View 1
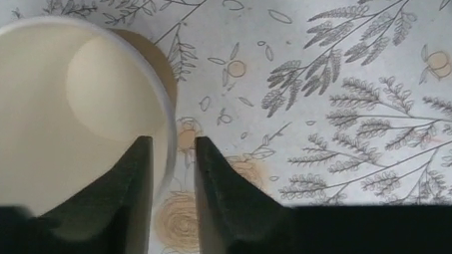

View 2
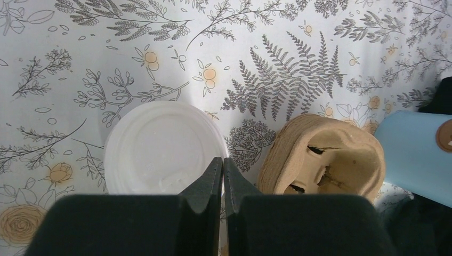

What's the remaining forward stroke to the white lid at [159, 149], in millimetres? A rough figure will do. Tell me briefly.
Something like 20 millimetres.

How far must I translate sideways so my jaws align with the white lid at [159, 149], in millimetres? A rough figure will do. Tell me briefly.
Estimate: 49 millimetres to the left.

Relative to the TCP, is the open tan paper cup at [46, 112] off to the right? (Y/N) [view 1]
N

